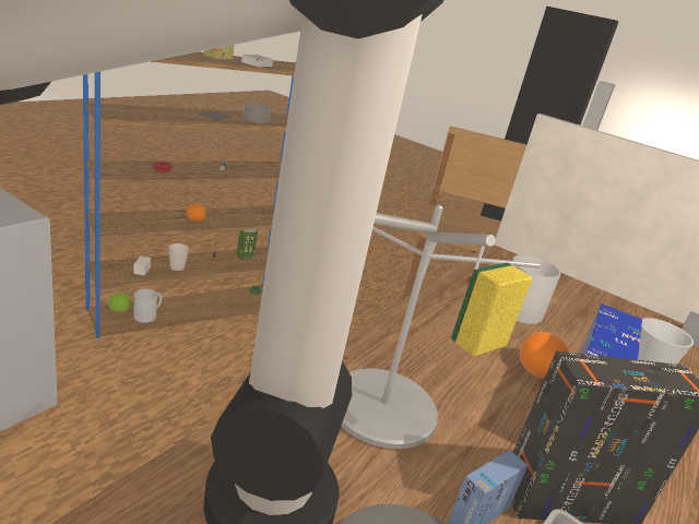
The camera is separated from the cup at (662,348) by 954 mm.
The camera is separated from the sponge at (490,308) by 581 mm.
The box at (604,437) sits 618 mm from the camera.
